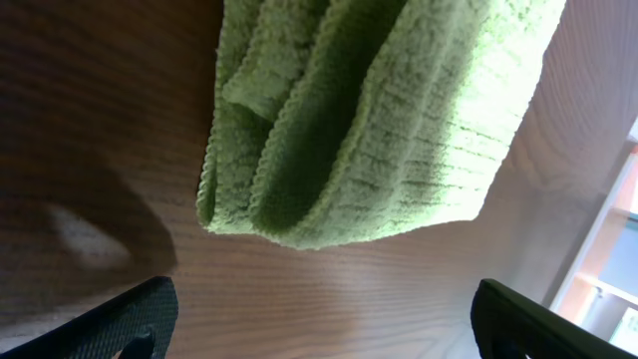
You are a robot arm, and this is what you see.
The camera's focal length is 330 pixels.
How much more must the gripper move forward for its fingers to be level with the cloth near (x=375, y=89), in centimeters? 0.6 centimeters
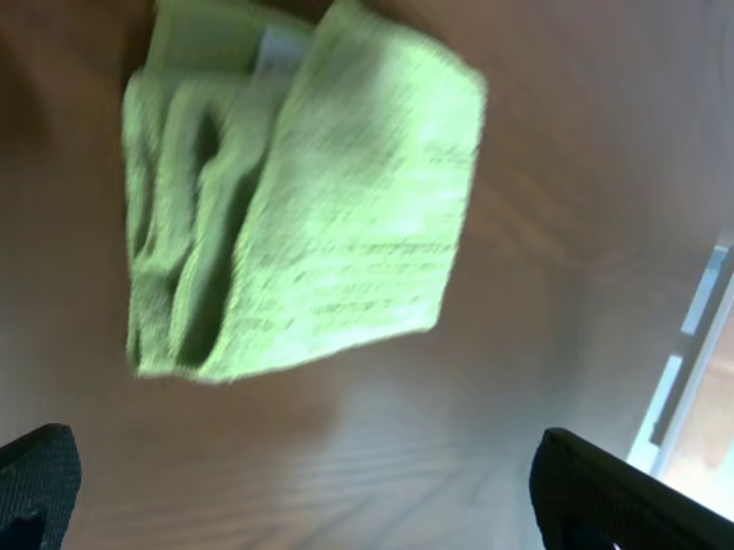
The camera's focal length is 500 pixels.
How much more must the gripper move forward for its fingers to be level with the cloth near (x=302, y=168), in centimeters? 7.4 centimeters
